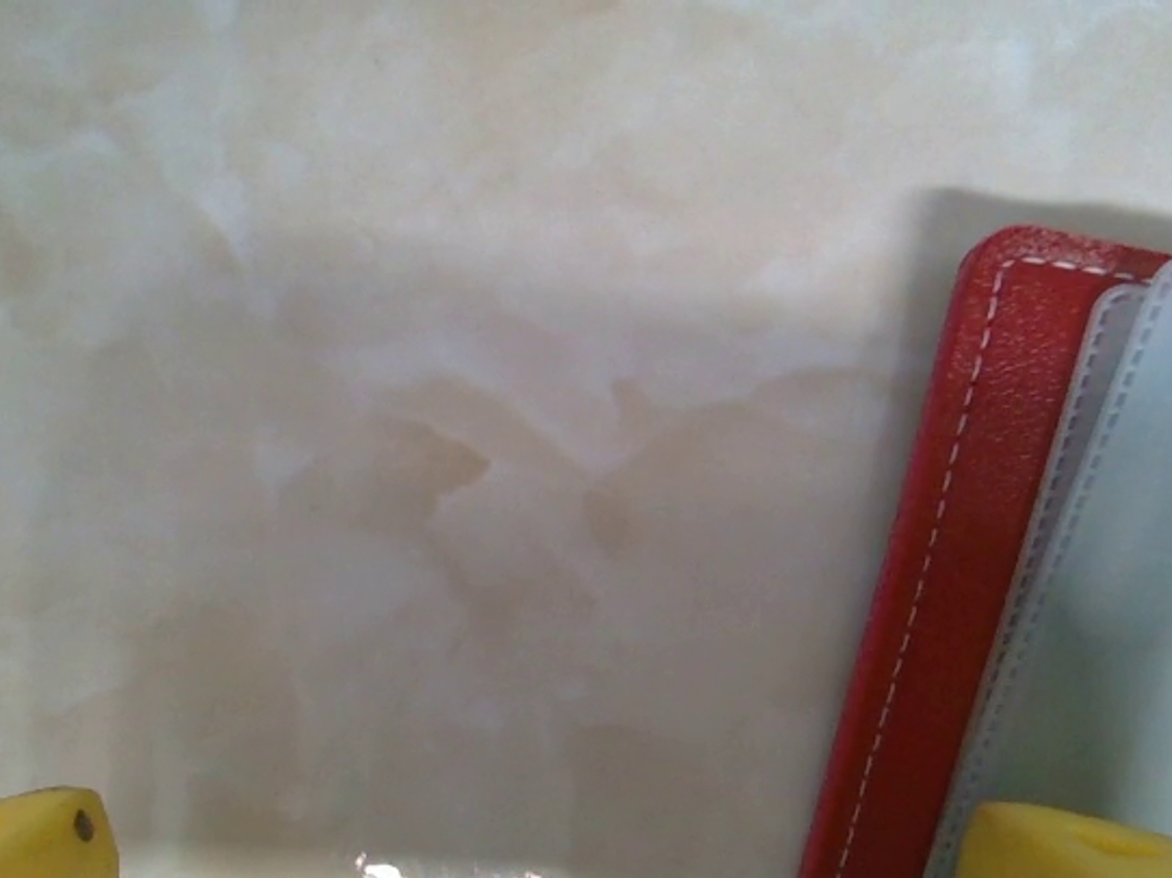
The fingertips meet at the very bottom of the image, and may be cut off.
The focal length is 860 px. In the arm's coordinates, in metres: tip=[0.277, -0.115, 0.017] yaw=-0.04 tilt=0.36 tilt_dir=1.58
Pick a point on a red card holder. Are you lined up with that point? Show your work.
Red card holder: pixel (1032, 282)
Going straight down, the gripper lands at: (537, 809)
Error right in the image: about 0.048 m
Error up in the image: about 0.060 m
Image right, in the arm's axes = (cos(yaw), sin(yaw)) = (cos(-0.04), sin(-0.04)) = (0.999, -0.040)
Image up, in the arm's axes = (-sin(yaw), cos(yaw)) = (0.040, 0.999)
Move = error right * image right + error up * image up = 0.048 * (0.999, -0.040) + 0.060 * (0.040, 0.999) = (0.050, 0.058) m
Goal = tip + move = (0.277, -0.115) + (0.050, 0.058) = (0.327, -0.057) m
Length of the move = sqrt(0.050^2 + 0.058^2) = 0.077 m
Lined up (within 0.02 m)? 0.077 >= 0.02, so no
